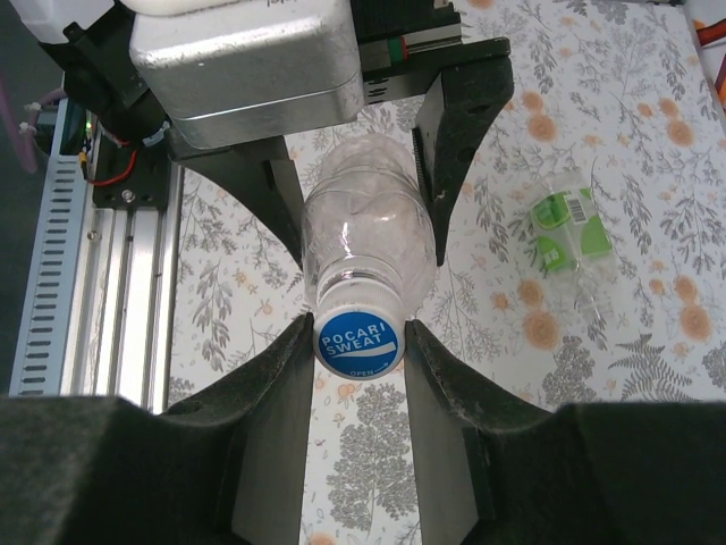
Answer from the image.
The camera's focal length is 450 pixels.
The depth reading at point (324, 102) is 9.2 centimetres.
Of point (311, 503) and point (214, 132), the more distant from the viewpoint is point (311, 503).
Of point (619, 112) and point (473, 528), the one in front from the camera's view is point (473, 528).
